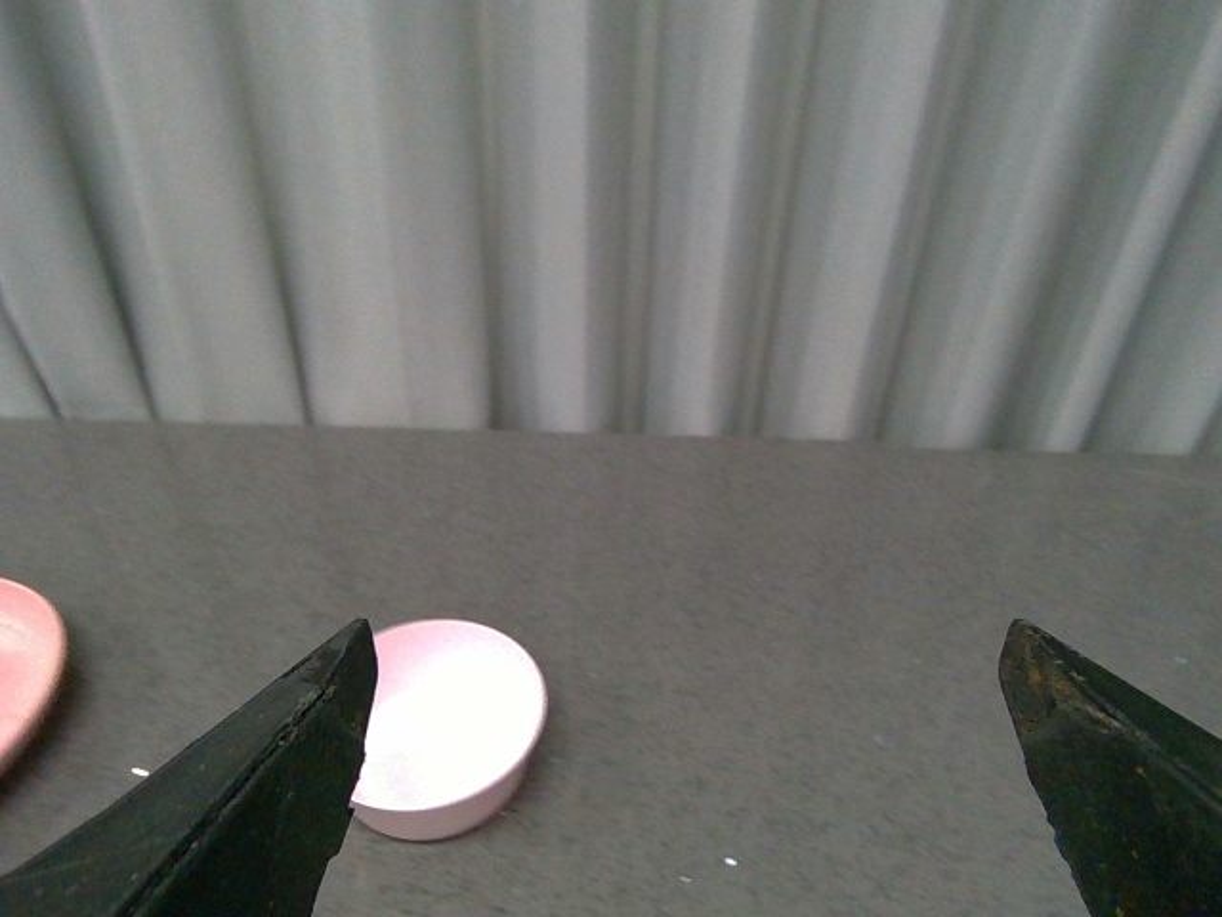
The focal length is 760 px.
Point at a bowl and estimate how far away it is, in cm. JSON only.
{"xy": [449, 726], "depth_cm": 42.8}
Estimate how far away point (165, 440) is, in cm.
68.7
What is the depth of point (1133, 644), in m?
0.514
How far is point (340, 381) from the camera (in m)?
0.704
